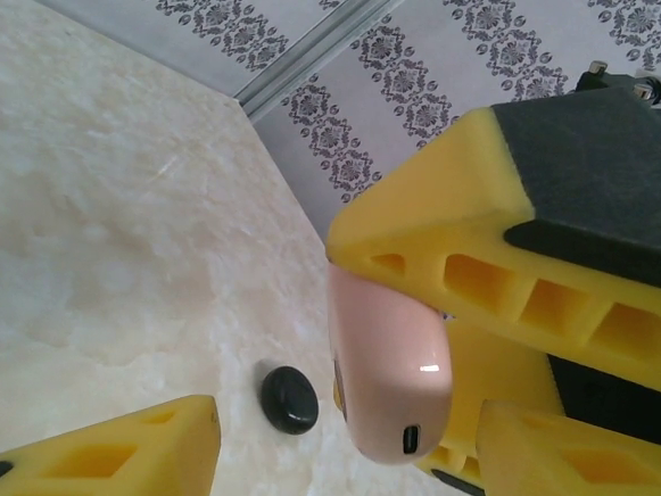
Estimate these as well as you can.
Q: the pale pink charging case at (389, 342) how wide
A: 0.022 metres
